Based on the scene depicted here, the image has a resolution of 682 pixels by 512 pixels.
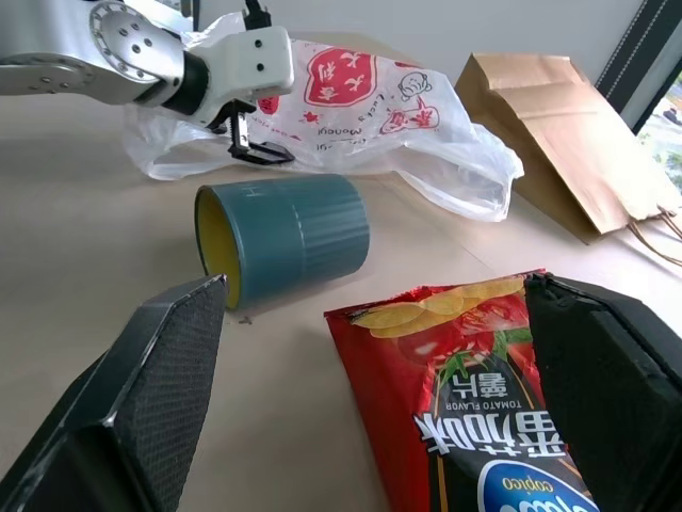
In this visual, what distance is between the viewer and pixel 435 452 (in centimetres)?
16.7

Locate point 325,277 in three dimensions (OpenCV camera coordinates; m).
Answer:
(-0.007, 0.014, 0.271)

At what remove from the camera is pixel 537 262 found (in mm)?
354

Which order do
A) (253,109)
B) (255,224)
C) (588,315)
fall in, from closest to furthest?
(588,315), (255,224), (253,109)

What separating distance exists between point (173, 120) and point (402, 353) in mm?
260

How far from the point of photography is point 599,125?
482mm

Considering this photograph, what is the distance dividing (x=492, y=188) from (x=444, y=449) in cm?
28.4

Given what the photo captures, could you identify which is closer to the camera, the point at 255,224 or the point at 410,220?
the point at 255,224

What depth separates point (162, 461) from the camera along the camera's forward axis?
6.6 centimetres

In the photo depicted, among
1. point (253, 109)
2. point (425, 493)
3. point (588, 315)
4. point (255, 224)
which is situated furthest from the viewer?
point (253, 109)

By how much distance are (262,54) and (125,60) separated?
94 millimetres

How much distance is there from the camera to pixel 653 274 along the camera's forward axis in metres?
0.36

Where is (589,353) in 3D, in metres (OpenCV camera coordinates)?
(0.044, 0.017, 0.073)

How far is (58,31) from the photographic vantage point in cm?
22.4

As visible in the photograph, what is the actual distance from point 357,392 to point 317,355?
0.04 meters

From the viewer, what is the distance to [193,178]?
34.4cm

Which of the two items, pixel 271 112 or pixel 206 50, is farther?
pixel 271 112

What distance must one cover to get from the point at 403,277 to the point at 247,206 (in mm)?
131

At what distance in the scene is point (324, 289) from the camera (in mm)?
282

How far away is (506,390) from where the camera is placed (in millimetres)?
188

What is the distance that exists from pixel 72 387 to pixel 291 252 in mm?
186

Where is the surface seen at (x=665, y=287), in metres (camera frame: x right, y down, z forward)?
(0.277, 0.027, 0.350)

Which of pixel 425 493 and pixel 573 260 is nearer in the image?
pixel 425 493
